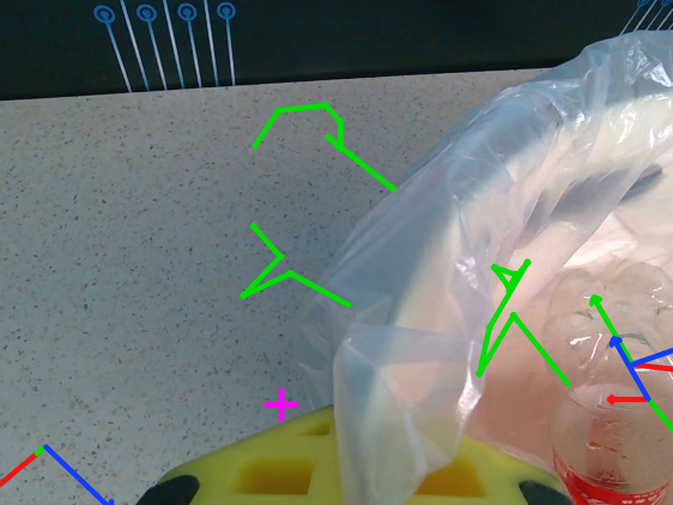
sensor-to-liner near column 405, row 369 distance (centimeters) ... 6
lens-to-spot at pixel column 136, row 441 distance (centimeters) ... 34
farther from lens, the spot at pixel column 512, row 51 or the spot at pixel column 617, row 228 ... spot at pixel column 512, row 51
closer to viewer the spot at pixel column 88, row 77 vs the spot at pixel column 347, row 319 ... spot at pixel column 347, row 319
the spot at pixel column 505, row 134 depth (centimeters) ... 9
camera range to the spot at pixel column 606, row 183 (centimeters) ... 12
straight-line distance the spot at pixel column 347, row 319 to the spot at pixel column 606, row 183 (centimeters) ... 9
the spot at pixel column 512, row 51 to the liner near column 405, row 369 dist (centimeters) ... 62
